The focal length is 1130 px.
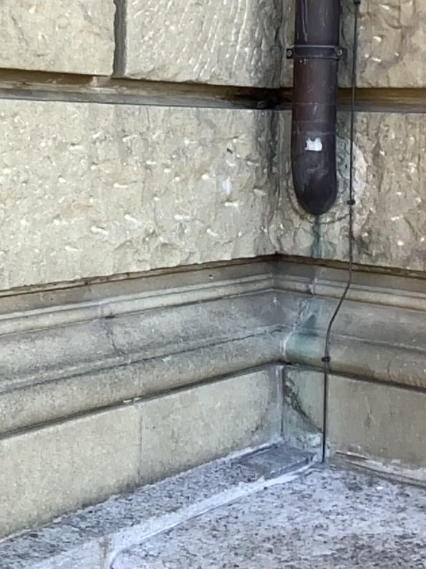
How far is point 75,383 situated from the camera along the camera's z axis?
108 inches

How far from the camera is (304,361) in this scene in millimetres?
3436

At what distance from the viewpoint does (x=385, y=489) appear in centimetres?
301

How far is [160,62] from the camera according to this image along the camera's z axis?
2.99 meters

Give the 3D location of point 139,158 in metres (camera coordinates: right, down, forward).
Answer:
(-0.19, -0.33, 2.96)

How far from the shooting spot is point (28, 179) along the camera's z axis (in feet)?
8.71

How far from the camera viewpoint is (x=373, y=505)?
2879 millimetres

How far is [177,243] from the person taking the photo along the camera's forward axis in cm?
312

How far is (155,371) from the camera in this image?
2964 millimetres

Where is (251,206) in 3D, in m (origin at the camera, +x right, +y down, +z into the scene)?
(0.12, -0.23, 3.38)

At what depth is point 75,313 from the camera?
289 centimetres
